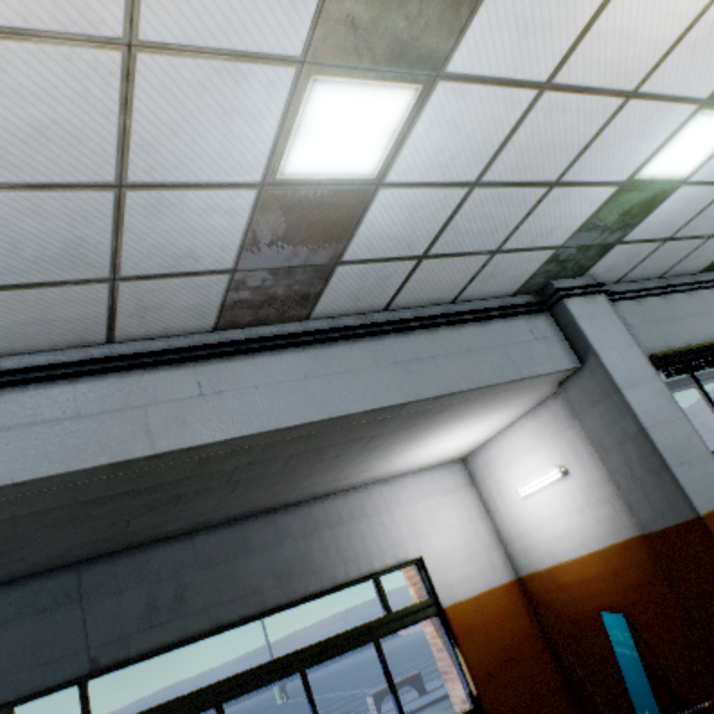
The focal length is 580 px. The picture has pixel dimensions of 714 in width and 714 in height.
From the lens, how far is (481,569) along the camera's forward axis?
8263mm

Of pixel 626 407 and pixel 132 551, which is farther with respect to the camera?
pixel 132 551

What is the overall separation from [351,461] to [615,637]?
325cm

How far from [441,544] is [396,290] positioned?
422 centimetres

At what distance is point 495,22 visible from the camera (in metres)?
3.21

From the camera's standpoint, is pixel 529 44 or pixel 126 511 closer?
pixel 529 44

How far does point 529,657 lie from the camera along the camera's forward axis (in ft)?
25.9

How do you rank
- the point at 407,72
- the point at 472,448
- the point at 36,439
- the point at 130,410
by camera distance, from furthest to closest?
the point at 472,448 > the point at 130,410 > the point at 36,439 > the point at 407,72

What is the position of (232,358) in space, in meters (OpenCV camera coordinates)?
(-1.10, 0.01, 4.96)

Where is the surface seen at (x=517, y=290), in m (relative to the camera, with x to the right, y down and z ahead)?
(1.80, -0.78, 6.69)

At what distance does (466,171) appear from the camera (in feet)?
14.2

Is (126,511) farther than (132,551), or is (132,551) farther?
(132,551)

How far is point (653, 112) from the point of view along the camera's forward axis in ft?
15.0

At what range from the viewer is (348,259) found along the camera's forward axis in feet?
15.8

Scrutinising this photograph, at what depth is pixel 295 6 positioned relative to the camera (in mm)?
2662

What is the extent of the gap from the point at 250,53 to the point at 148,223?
1303mm

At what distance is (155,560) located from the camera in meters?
6.69

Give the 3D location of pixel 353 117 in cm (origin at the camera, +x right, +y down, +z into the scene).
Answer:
(-3, -146, 343)

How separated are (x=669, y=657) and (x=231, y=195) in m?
6.58

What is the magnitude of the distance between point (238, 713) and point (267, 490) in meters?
41.8

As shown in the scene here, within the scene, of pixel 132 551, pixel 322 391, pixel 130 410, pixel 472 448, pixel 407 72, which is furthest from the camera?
pixel 472 448

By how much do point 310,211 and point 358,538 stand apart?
5089 millimetres

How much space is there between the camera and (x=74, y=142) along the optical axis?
2.84m
